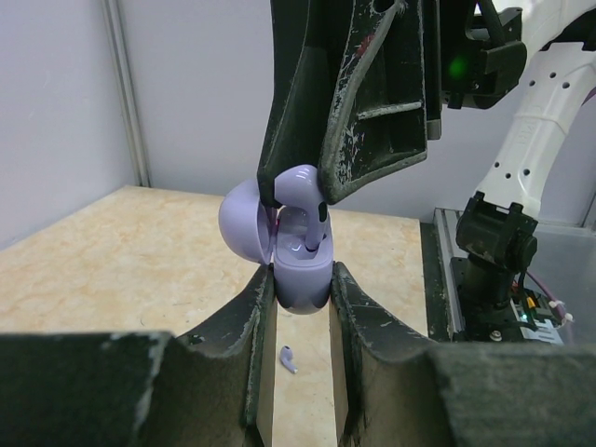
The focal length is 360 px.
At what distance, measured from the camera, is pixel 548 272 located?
586 mm

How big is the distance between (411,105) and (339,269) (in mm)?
78

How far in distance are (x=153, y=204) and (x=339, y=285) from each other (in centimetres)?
77.3

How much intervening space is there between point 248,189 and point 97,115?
2.703ft

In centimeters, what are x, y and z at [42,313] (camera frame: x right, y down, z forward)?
(-34.8, 11.9, 48.1)

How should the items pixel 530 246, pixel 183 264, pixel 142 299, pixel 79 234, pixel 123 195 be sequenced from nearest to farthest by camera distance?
pixel 530 246 < pixel 142 299 < pixel 183 264 < pixel 79 234 < pixel 123 195

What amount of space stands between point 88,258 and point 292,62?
595 millimetres

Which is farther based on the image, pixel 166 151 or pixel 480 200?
pixel 166 151

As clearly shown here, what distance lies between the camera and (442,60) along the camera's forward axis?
0.857 feet

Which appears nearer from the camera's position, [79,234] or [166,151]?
[79,234]

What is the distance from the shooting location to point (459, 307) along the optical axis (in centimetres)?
49.3

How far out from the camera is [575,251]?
64.4cm

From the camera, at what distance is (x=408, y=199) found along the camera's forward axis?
0.803m

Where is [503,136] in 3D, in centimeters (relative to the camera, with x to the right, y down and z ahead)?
(39.0, -17.0, 70.1)

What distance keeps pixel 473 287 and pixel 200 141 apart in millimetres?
666

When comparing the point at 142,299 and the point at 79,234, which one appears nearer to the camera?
the point at 142,299

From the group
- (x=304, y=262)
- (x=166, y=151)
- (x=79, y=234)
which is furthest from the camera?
(x=166, y=151)

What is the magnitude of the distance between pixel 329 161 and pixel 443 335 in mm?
442

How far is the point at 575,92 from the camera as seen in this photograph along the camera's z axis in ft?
1.290

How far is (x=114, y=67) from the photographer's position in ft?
2.664

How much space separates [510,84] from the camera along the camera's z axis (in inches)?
10.41

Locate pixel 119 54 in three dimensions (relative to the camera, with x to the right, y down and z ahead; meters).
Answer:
(-0.406, -0.376, 0.799)

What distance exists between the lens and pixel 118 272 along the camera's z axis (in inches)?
22.39
